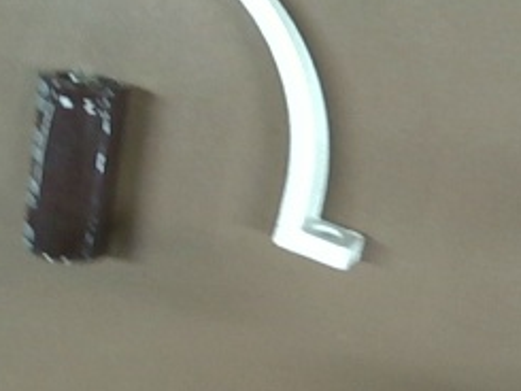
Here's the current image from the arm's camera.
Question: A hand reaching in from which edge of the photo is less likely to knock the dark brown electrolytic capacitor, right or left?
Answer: Right

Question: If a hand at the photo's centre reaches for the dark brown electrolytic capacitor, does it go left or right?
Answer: Left

